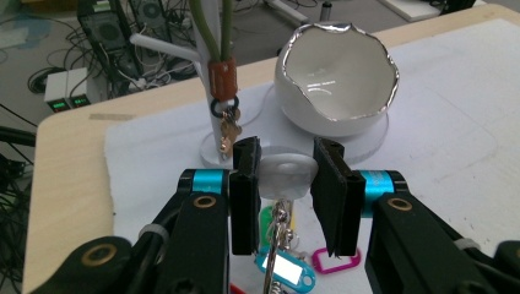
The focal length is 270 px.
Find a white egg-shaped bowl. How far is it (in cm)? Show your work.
Position in the image: (334, 74)
Edges: (309, 131), (360, 29)
Apparent size = sqrt((360 - 309)^2 + (131 - 29)^2) = 114 px
Physical size ≈ 13.2 cm
Depth = focal length * physical size / apparent size = 270 * 13.2 / 114 = 31.3 cm
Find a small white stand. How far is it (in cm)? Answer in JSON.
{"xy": [217, 152], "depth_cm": 30.3}
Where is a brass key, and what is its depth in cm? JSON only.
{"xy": [228, 131], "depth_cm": 26.5}
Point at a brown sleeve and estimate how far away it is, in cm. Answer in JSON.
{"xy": [222, 76], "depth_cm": 21.1}
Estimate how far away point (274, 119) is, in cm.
34.2
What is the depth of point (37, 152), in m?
0.345
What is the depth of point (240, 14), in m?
1.917
